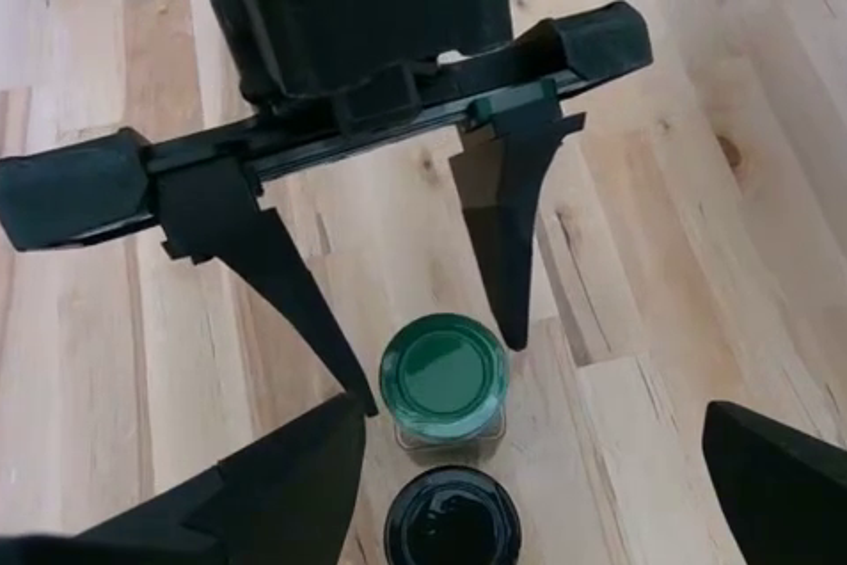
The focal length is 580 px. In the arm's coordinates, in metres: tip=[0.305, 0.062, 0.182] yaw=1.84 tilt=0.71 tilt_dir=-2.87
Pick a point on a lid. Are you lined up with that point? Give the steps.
Lid: pixel (451, 535)
Going straight down, the gripper lands at: (506, 492)
Offset right in the image ≈ -0.021 m
Offset up in the image ≈ -0.020 m
Image right, in the arm's axes = (cos(yaw), sin(yaw)) = (cos(1.84), sin(1.84)) = (-0.266, 0.964)
Image up, in the arm's axes = (-sin(yaw), cos(yaw)) = (-0.964, -0.266)
Move = offset right × image right + offset up × image up = -0.021 × (-0.266, 0.964) + (-0.020) × (-0.964, -0.266) = (0.025, -0.015) m
New position = tip + move = (0.305, 0.062) + (0.025, -0.015) = (0.330, 0.047) m
Length of the move = √(0.025² + (-0.015)²) = 0.029 m
Lined up (within 0.02 m)? 0.029 ≥ 0.02, so no
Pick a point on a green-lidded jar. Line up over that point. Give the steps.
Green-lidded jar: pixel (443, 370)
Going straight down, the gripper lands at: (506, 492)
Offset right in the image ≈ -0.025 m
Offset up in the image ≈ 0.034 m
Image right, in the arm's axes = (cos(yaw), sin(yaw)) = (cos(1.84), sin(1.84)) = (-0.266, 0.964)
Image up, in the arm's axes = (-sin(yaw), cos(yaw)) = (-0.964, -0.266)
Move = offset right × image right + offset up × image up = -0.025 × (-0.266, 0.964) + 0.034 × (-0.964, -0.266) = (-0.026, -0.033) m
New position = tip + move = (0.305, 0.062) + (-0.026, -0.033) = (0.279, 0.029) m
Length of the move = √((-0.026)² + (-0.033)²) = 0.042 m
Lined up to begin with (within 0.02 m)? 0.042 ≥ 0.02, so no
